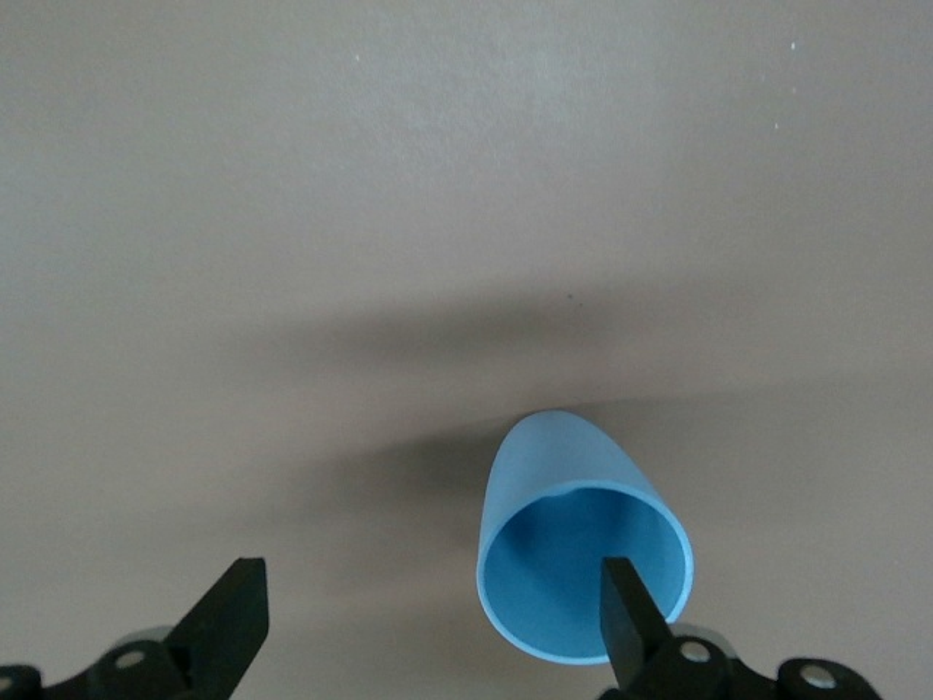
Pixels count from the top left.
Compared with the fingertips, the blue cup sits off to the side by 4.5 cm right.
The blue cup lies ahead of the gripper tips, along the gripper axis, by 9.2 cm.
